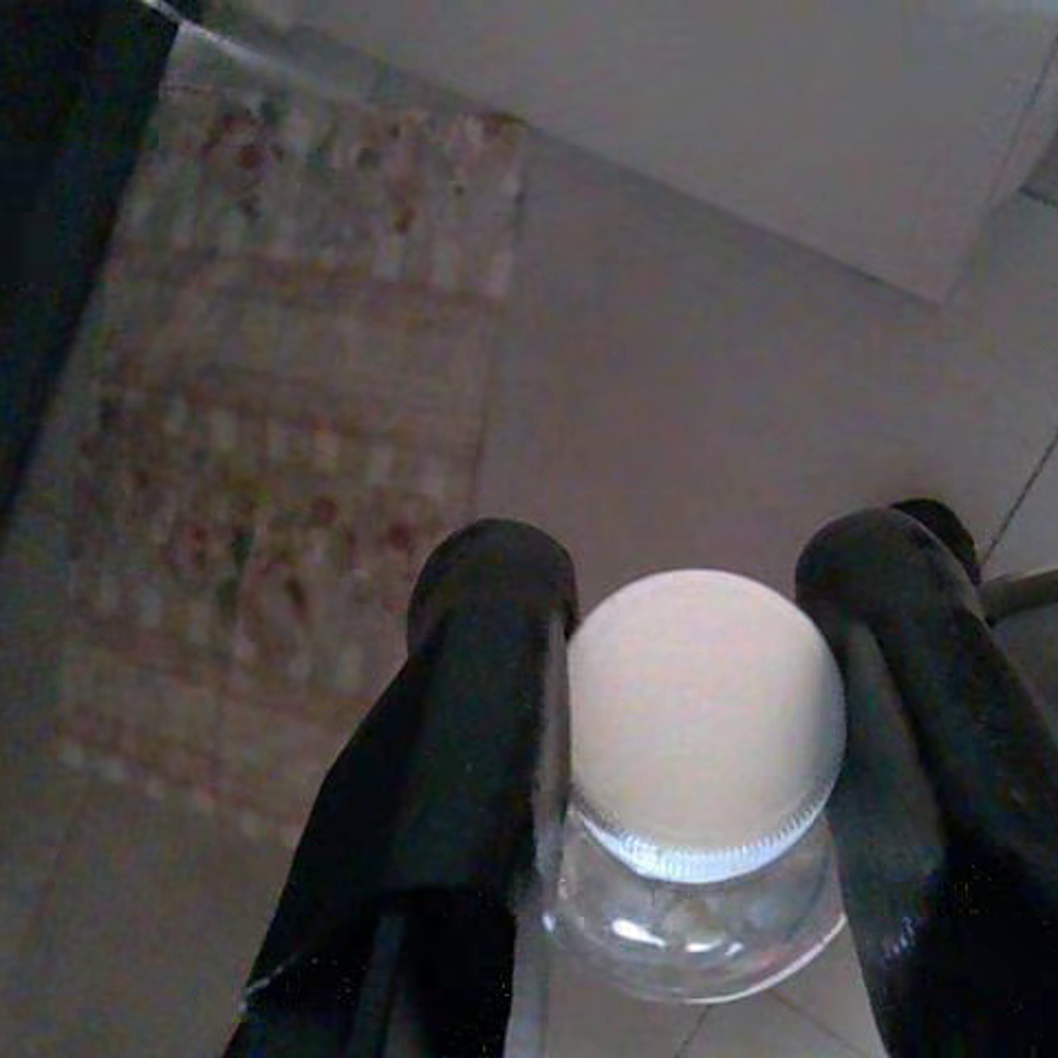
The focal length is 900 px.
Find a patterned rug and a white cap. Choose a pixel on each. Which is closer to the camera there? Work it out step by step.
Patterned rug: pixel (289, 329), depth ≈ 72.7 cm
White cap: pixel (704, 682), depth ≈ 8.3 cm
Depths: 8.3 < 72.7
Closer: white cap
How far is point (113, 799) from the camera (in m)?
0.815
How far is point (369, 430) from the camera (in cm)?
70.8
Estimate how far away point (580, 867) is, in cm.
9.1
